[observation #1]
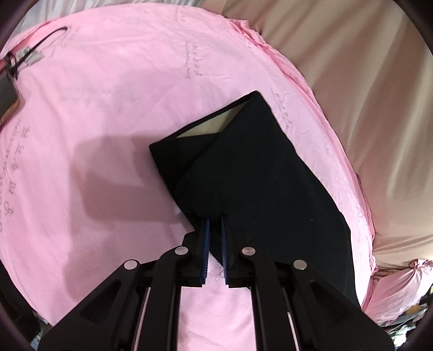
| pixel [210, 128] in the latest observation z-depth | 17.9 centimeters |
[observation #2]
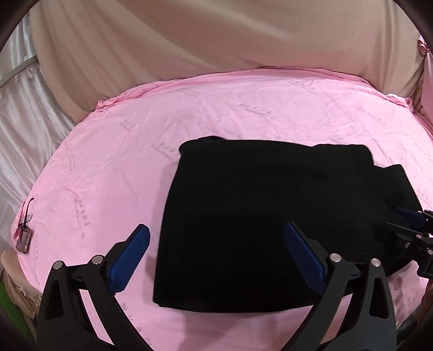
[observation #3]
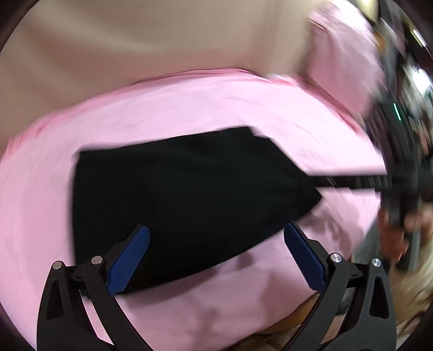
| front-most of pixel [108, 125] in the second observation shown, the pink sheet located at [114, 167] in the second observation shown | the pink sheet located at [114, 167] in the second observation shown |
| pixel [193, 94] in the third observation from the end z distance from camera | 18.8 centimeters |
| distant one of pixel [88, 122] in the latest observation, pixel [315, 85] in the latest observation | pixel [315, 85] in the latest observation |
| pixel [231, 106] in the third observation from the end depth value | 20.9 centimeters |
